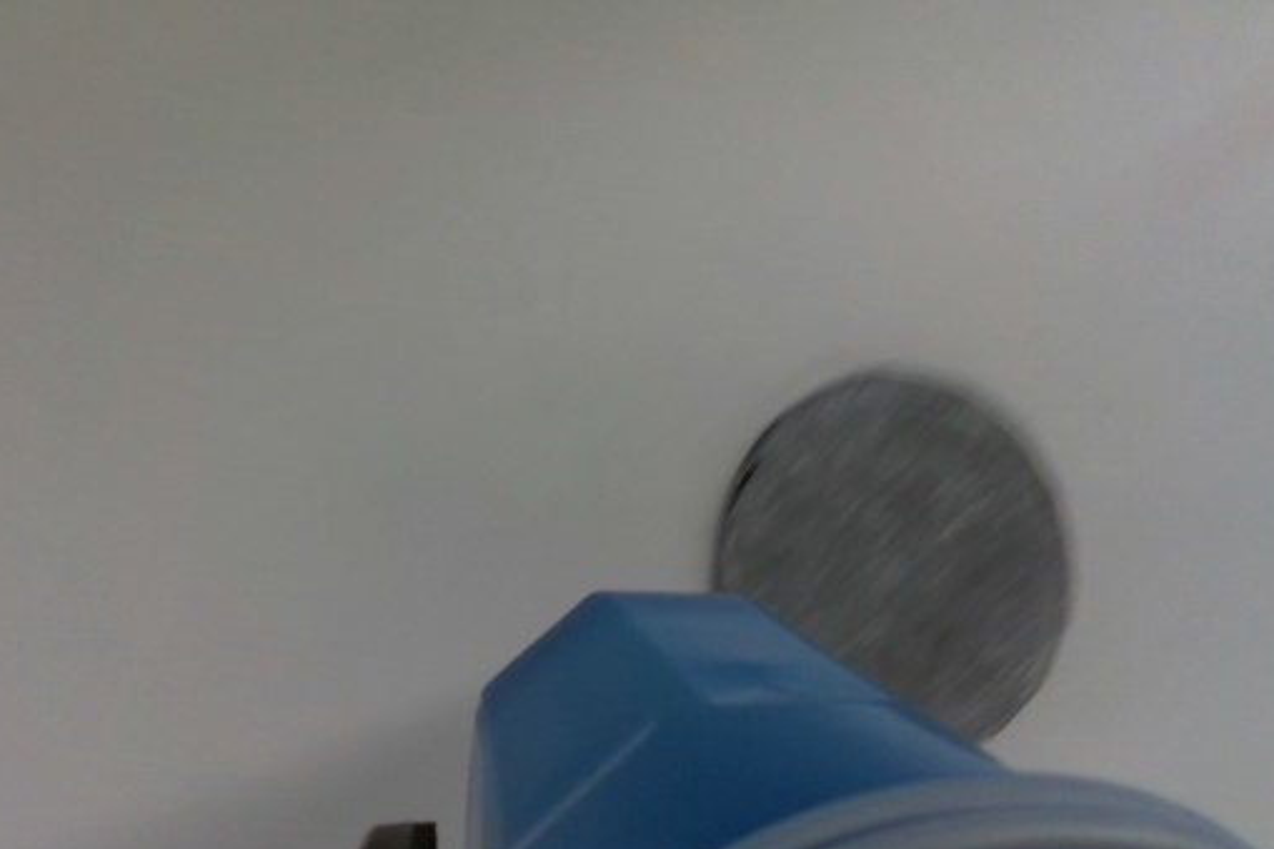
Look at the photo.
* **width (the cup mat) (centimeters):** 9.0
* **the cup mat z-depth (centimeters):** 26.8
